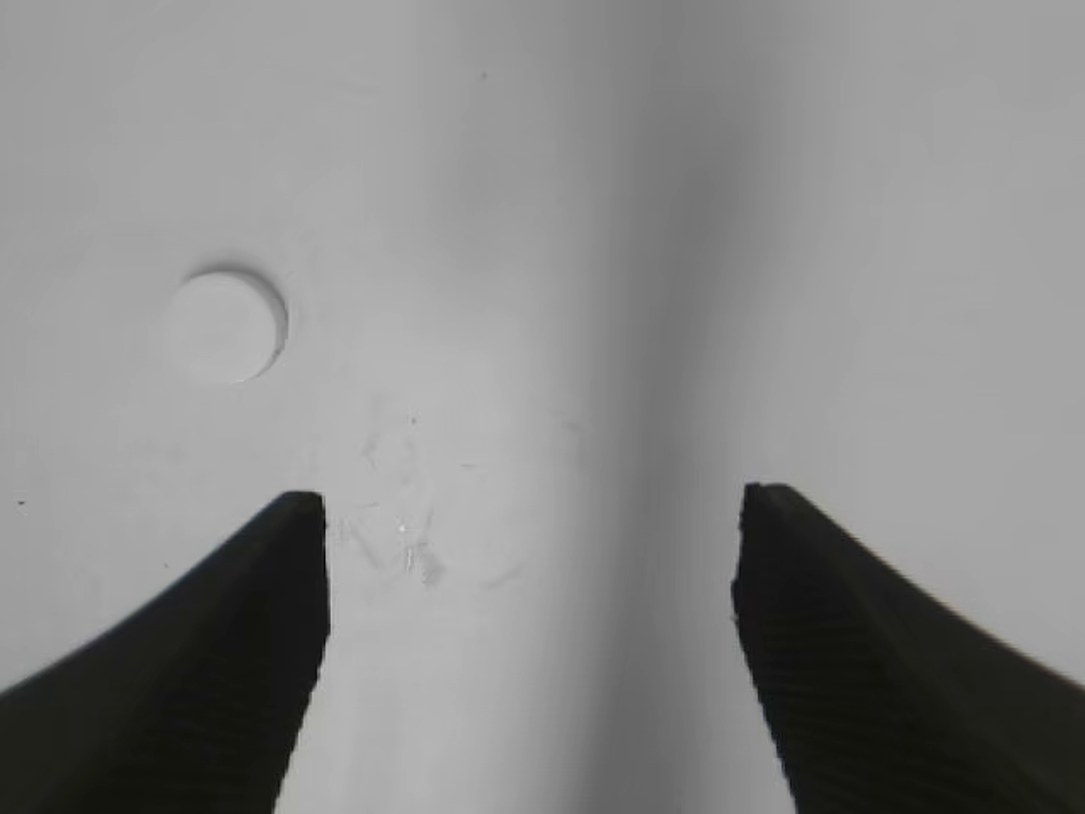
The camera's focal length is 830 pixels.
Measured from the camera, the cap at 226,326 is 297 mm away.
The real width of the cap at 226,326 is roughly 42 mm.
